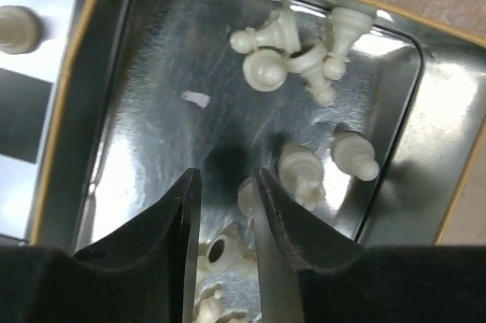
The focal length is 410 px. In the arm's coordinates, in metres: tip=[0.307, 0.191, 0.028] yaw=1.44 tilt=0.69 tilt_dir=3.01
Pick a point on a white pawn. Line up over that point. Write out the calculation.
White pawn: pixel (7, 30)
Going straight down, the gripper lands at: (227, 165)
Error right in the picture ≈ -0.068 m
Error up in the picture ≈ 0.052 m
Picture right, in the arm's axes = (cos(yaw), sin(yaw)) = (cos(1.44), sin(1.44)) = (0.130, 0.991)
Picture up, in the arm's axes = (-sin(yaw), cos(yaw)) = (-0.991, 0.130)
Move = error right * picture right + error up * picture up = -0.068 * (0.130, 0.991) + 0.052 * (-0.991, 0.130) = (-0.060, -0.061) m
New position = tip + move = (0.307, 0.191) + (-0.060, -0.061) = (0.247, 0.130) m
Length of the move = sqrt((-0.060)^2 + (-0.061)^2) = 0.086 m
Lined up before the move (within 0.02 m)? 0.086 >= 0.02, so no
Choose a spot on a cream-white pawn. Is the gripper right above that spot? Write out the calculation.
Cream-white pawn: pixel (350, 147)
Going straight down, the gripper lands at: (227, 165)
Error right in the picture ≈ 0.048 m
Error up in the picture ≈ 0.008 m
Picture right, in the arm's axes = (cos(yaw), sin(yaw)) = (cos(1.44), sin(1.44)) = (0.130, 0.991)
Picture up, in the arm's axes = (-sin(yaw), cos(yaw)) = (-0.991, 0.130)
Move = error right * picture right + error up * picture up = 0.048 * (0.130, 0.991) + 0.008 * (-0.991, 0.130) = (-0.002, 0.049) m
New position = tip + move = (0.307, 0.191) + (-0.002, 0.049) = (0.305, 0.240) m
Length of the move = sqrt((-0.002)^2 + 0.049^2) = 0.049 m
Lined up (within 0.02 m)? 0.049 >= 0.02, so no
